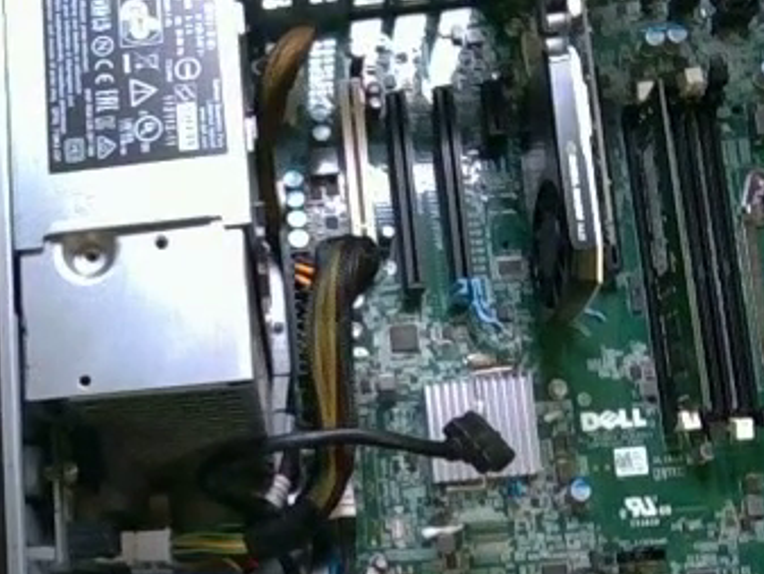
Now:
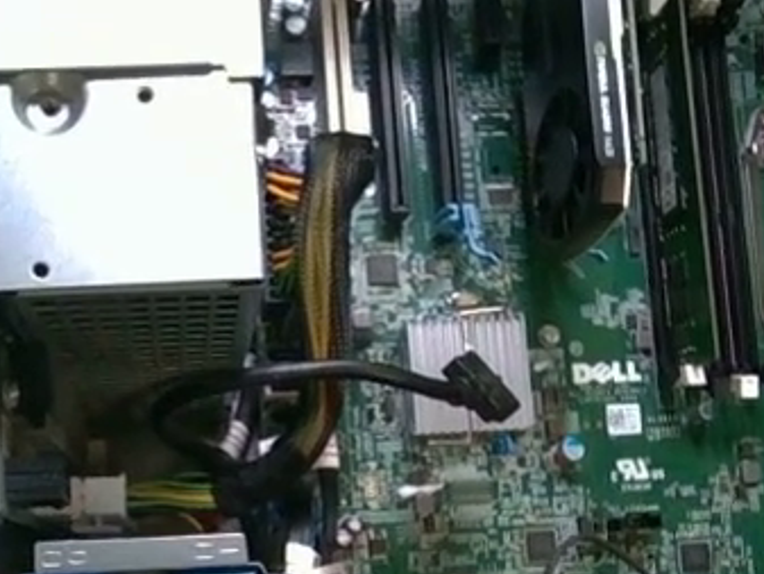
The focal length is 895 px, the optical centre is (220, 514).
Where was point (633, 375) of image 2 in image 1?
[639, 421]
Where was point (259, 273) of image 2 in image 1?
[249, 372]
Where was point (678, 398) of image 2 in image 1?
[683, 440]
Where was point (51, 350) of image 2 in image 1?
[102, 435]
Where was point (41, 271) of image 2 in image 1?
[86, 381]
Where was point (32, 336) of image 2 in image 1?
[88, 425]
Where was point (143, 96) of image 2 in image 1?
[160, 244]
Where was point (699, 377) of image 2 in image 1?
[695, 422]
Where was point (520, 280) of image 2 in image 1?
[530, 340]
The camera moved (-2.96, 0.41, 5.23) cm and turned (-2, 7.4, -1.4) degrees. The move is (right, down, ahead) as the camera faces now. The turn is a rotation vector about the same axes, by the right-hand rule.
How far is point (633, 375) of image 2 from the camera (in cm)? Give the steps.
Same point in image 1: (639, 421)
Lens distortion: small
Corrected for the turn = (639, 421) rotated by (2, -7.4, 1.4) degrees = (509, 403)
Parallax in x = 509 - 633 = -124 px
Pixels from centre = 509 - 220 = 289 px
Depth = (focal length * move right - pixels from centre * move ahead) / parallax = (895 * (-2.96) - 289 * 5.23) / (-124) = (-2649.2 - 1511.47) / (-124) = -4160.67 / (-124) = 33.6 cm
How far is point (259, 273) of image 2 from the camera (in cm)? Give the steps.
Same point in image 1: (249, 372)
Lens distortion: small
Corrected for the turn = (249, 372) rotated by (2, -7.4, 1.4) degrees = (137, 338)
Parallax in x = 137 - 259 = -122 px
Pixels from centre = 137 - 220 = -83 px
Depth = (focal length * move right - pixels from centre * move ahead) / parallax = (895 * (-2.96) - (-83) * 5.23) / (-122) = (-2649.2 - (-434.09)) / (-122) = -2215.11 / (-122) = 18.2 cm
